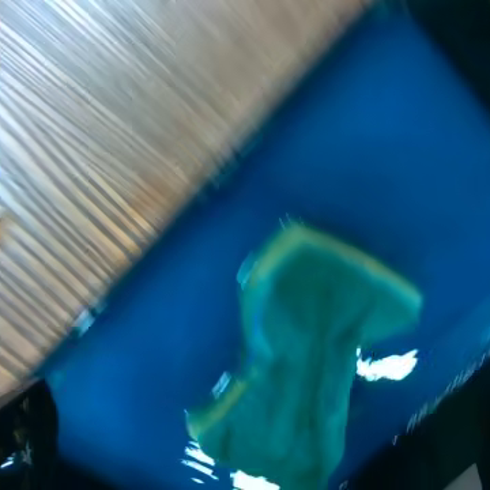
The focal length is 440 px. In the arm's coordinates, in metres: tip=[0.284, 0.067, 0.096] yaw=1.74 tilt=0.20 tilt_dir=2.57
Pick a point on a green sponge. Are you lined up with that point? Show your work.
Green sponge: at (327, 301)
Where the gripper would land: (228, 249)
Offset right in the image ≈ 0.037 m
Offset up in the image ≈ -0.013 m
Image right, in the arm's axes = (cos(yaw), sin(yaw)) = (cos(1.74), sin(1.74)) = (-0.168, 0.986)
Image up, in the arm's axes = (-sin(yaw), cos(yaw)) = (-0.986, -0.168)
Move = offset right · image right + offset up · image up = 0.037 · (-0.168, 0.986) + (-0.013) · (-0.986, -0.168) = (0.007, 0.039) m
Target = tip + move = (0.284, 0.067) + (0.007, 0.039) = (0.291, 0.106) m
Distance to move = √(0.007² + 0.039²) = 0.040 m
Lined up (within 0.02 m)? 0.040 ≥ 0.02, so no
